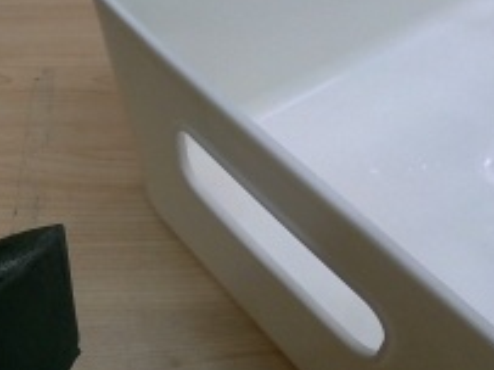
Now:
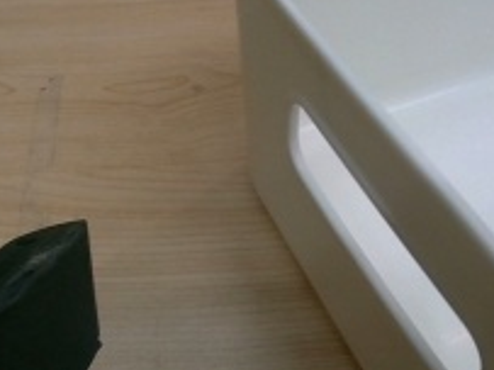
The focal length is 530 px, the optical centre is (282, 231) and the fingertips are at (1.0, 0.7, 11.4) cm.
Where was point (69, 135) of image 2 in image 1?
[62, 120]
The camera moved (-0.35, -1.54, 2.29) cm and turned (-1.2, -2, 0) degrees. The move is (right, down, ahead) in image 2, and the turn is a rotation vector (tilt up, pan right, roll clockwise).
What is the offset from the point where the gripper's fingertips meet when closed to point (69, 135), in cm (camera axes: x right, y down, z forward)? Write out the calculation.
In image 1: (62, 120)
Lens distortion: small
Without the rotation = (62, 120) rotated by (1.2, 2, 0) degrees = (82, 110)
Shift in y = 110 - 135 = -25 px
Pixels from centre = 110 - 231 = -121 px
Depth = (focal length * move down - pixels from centre * move ahead) / shift = (530 * (-1.54) - (-121) * 2.29) / (-25) = (-816.2 - (-277.09)) / (-25) = -539.11 / (-25) = 21.6 cm
Right of the camera = (x - centre x) * depth / focal length = (69 - 282) * 21.6 / 530 = -8.7 cm
Down from the camera = (y - centre y) * depth / focal length = (135 - 231) * 21.6 / 530 = -3.9 cm
Offset = (right, down, depth) - fingertips = (-8.7, -3.9, 21.6) - (1.0, 0.7, 11.4) = (-9.7, -4.6, 10.2) cm
Between the fingers? no
